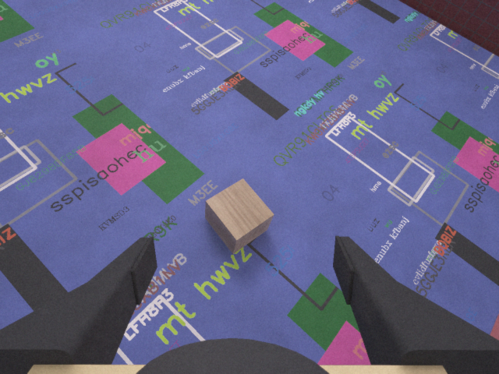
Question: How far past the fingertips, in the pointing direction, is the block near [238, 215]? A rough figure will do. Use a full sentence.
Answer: Ignoring sideways offset, the block near [238, 215] is ahead of the fingertips along the tool axis by 11 cm.

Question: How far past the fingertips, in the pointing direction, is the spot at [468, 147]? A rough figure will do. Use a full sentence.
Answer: Ignoring sideways offset, the spot at [468, 147] is ahead of the fingertips along the tool axis by 26 cm.

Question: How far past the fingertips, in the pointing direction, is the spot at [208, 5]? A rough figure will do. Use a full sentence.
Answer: Ignoring sideways offset, the spot at [208, 5] is ahead of the fingertips along the tool axis by 40 cm.

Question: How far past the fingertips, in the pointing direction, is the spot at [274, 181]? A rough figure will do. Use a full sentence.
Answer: Ignoring sideways offset, the spot at [274, 181] is ahead of the fingertips along the tool axis by 18 cm.

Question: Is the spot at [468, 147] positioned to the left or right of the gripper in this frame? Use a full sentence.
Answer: To grasp the spot at [468, 147], the jaws have to slide right.

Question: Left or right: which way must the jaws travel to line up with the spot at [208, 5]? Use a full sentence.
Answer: The spot at [208, 5] is positioned to the gripper's left.

